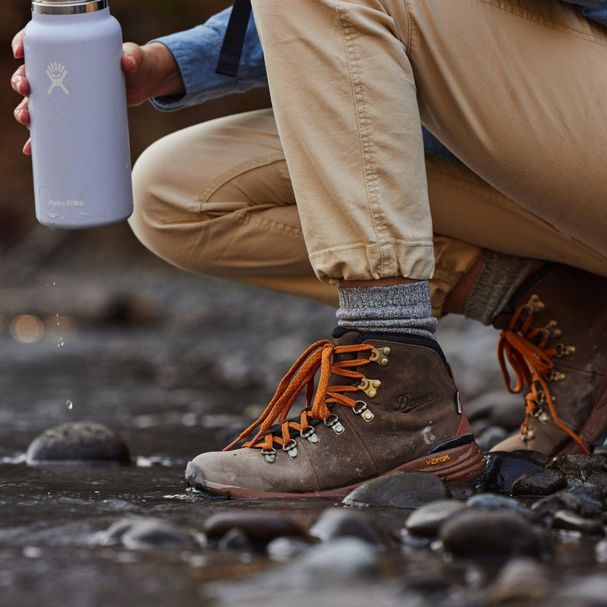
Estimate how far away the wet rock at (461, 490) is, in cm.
224.8
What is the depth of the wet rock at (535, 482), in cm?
226.0
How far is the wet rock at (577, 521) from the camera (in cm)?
210.5
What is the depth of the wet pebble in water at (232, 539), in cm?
207.0
